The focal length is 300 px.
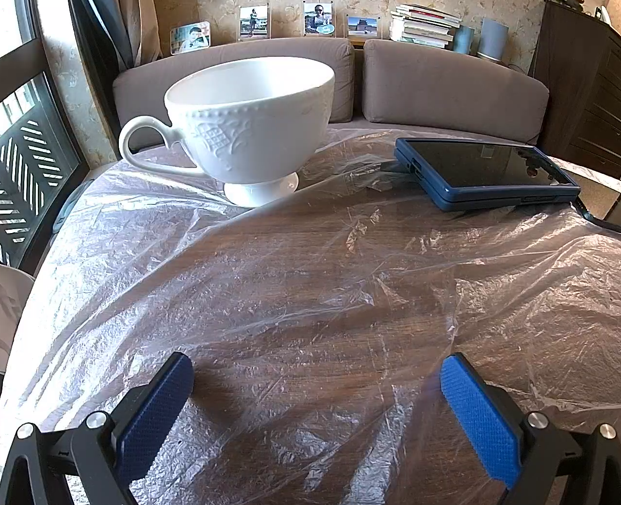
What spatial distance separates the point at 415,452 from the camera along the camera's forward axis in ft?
0.278

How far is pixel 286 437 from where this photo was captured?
0.091m

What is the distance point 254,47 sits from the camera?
86.2 cm

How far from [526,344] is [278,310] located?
11.8 centimetres

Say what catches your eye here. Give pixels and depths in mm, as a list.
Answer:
- plastic sheet (319, 271): 137 mm
- white cup (251, 121): 108 mm

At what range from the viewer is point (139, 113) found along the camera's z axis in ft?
3.113

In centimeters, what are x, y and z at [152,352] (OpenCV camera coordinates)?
(-6.9, 4.2, 11.1)

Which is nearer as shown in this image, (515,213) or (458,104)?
(515,213)

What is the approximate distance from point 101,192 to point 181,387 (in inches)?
7.09

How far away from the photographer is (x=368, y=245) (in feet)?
0.480

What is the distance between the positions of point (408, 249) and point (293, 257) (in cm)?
5.7

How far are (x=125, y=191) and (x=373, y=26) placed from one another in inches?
51.05

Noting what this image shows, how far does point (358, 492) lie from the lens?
77 mm

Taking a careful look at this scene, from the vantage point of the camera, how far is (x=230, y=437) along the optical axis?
0.090 meters

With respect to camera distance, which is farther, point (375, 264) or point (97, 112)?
point (97, 112)

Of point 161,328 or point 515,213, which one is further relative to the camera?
point 515,213

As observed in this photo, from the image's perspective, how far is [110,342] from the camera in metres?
0.113

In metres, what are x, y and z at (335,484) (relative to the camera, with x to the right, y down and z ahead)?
(0.008, 0.079, 0.079)
